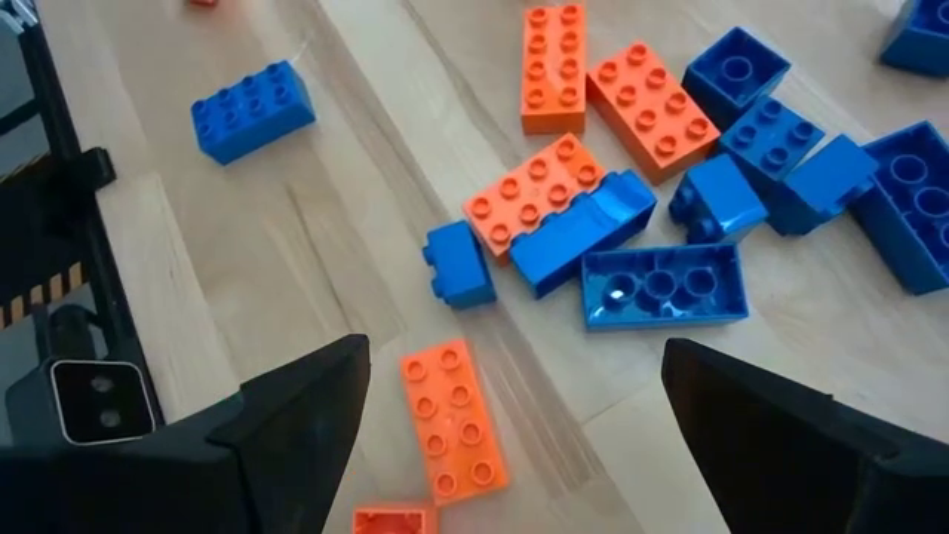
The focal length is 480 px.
1. How far do you have to raise or lower the gripper, in its own frame, to point straight at the orange-red block at pixel (x=555, y=24)?
8.7cm up
2. How far do you have to raise or lower the gripper, in its own frame, to point straight at the orange block at pixel (x=668, y=132)?
3.7cm up
3. How far do you have to raise or lower the gripper, in its own frame, to point straight at the blue block at pixel (x=258, y=109)?
4.6cm up
